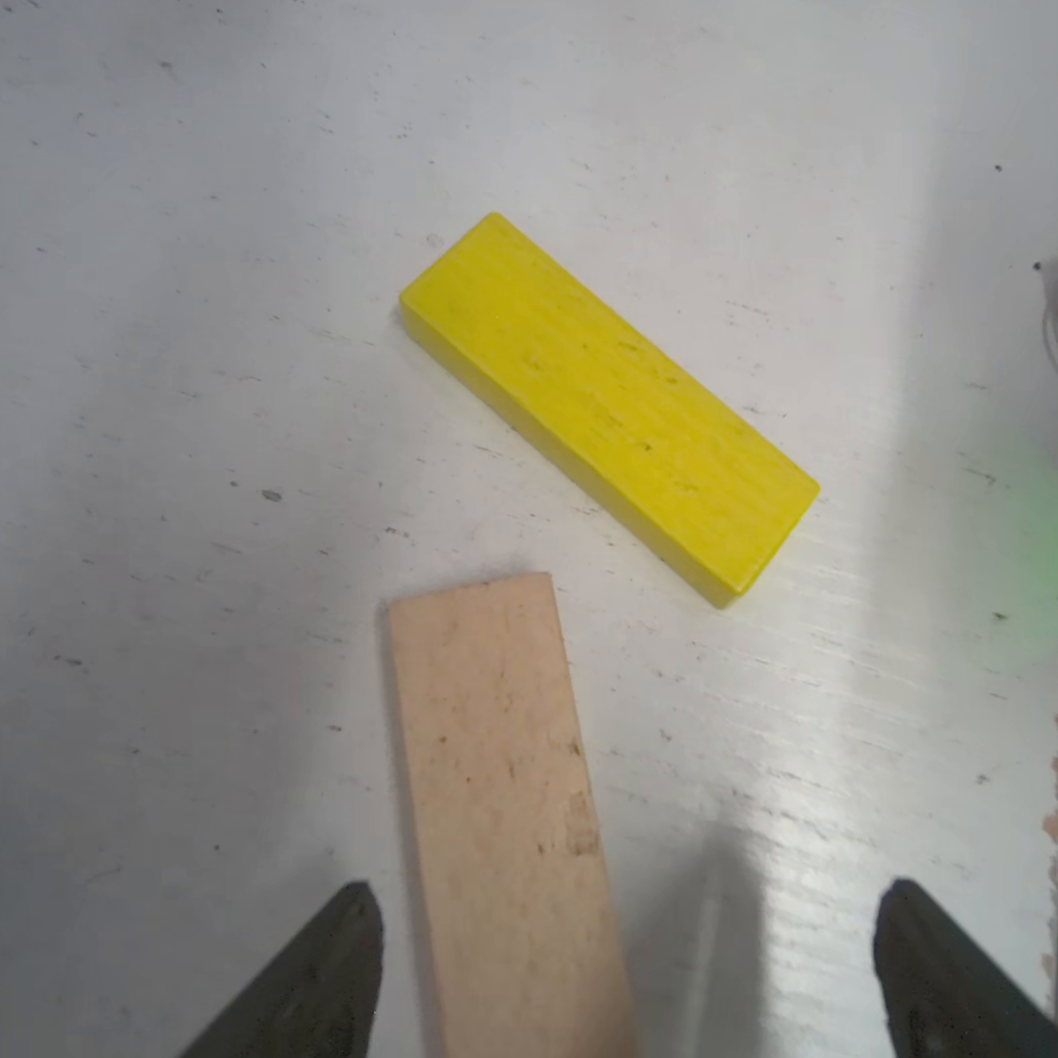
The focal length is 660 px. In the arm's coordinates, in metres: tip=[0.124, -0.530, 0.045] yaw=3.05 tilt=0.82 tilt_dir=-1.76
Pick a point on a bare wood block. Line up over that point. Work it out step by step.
Bare wood block: at (526, 953)
Spot straight below the gripper: (595, 885)
Error right in the image ≈ -0.011 m
Error up in the image ≈ -0.008 m
Image right, in the arm's axes = (cos(yaw), sin(yaw)) = (cos(3.05), sin(3.05)) = (-0.996, 0.091)
Image up, in the arm's axes = (-sin(yaw), cos(yaw)) = (-0.091, -0.996)
Move = error right × image right + error up × image up = -0.011 × (-0.996, 0.091) + (-0.008) × (-0.091, -0.996) = (0.012, 0.007) m
New position = tip + move = (0.124, -0.530) + (0.012, 0.007) = (0.136, -0.523) m
Distance to move = √(0.012² + 0.007²) = 0.014 m
Lined up to begin with (within 0.02 m)? 0.014 < 0.02, so yes
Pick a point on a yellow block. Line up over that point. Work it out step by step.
Yellow block: at (573, 376)
Spot straight below the gripper: (595, 885)
Error right in the image ≈ -0.005 m
Error up in the image ≈ 0.085 m
Image right, in the arm's axes = (cos(yaw), sin(yaw)) = (cos(3.05), sin(3.05)) = (-0.996, 0.091)
Image up, in the arm's axes = (-sin(yaw), cos(yaw)) = (-0.091, -0.996)
Move = error right × image right + error up × image up = -0.005 × (-0.996, 0.091) + 0.085 × (-0.091, -0.996) = (-0.003, -0.085) m
New position = tip + move = (0.124, -0.530) + (-0.003, -0.085) = (0.121, -0.615) m
Distance to move = √((-0.003)² + (-0.085)²) = 0.085 m
Lined up to begin with (within 0.02 m)? 0.085 ≥ 0.02, so no
